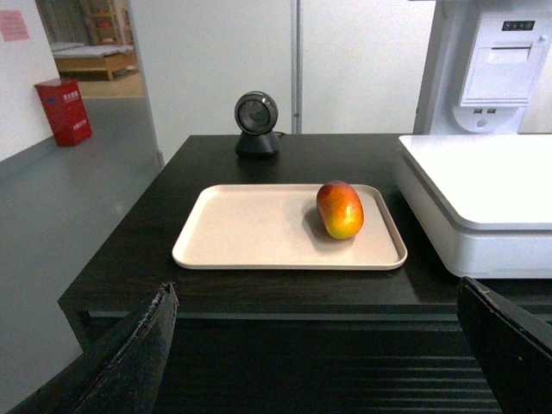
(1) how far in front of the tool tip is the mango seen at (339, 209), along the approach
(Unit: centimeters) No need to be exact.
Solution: 33
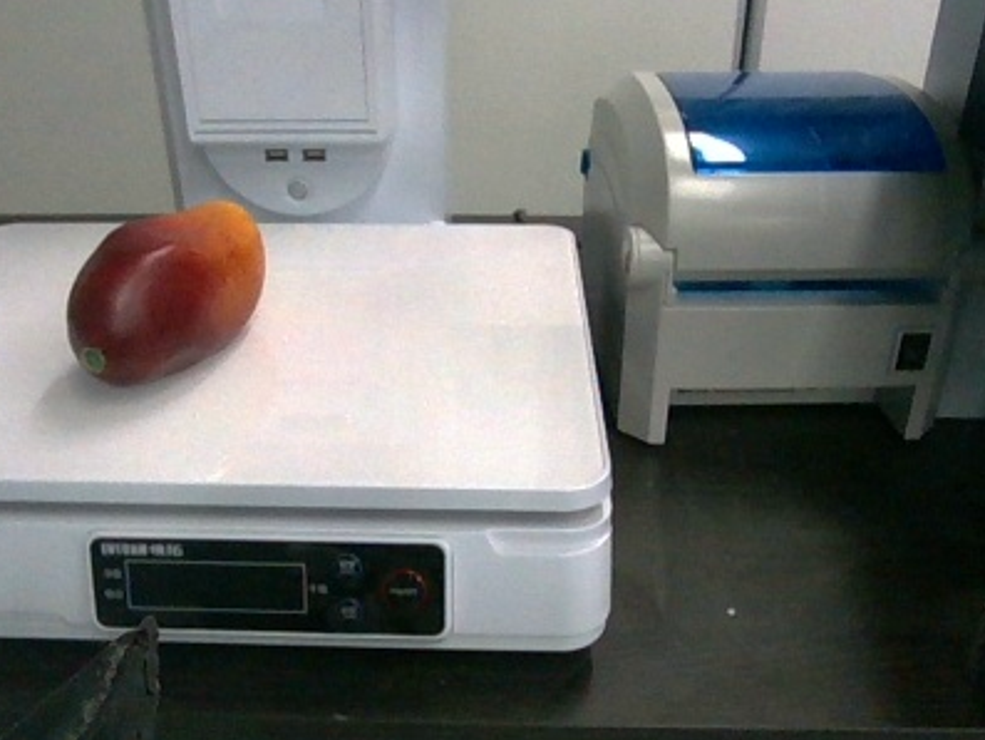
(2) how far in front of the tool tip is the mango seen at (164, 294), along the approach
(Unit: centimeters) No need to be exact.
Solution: 30
